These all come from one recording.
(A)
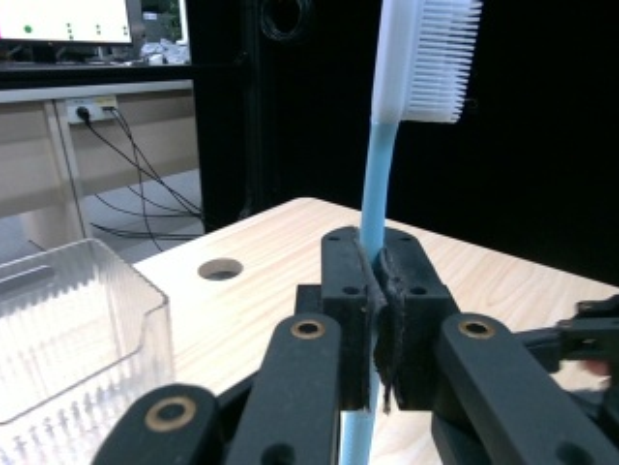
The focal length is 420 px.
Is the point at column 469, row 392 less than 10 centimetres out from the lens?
yes
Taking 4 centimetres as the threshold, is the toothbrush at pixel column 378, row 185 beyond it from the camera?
yes
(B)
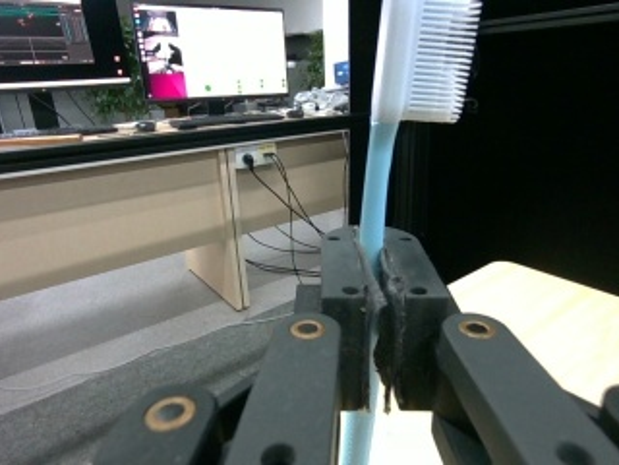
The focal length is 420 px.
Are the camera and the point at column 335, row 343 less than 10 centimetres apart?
yes
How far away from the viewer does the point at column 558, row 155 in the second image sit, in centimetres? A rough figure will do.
102
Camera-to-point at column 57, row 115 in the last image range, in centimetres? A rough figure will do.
160
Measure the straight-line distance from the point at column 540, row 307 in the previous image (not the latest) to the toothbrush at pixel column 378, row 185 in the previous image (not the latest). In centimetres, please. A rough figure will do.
40
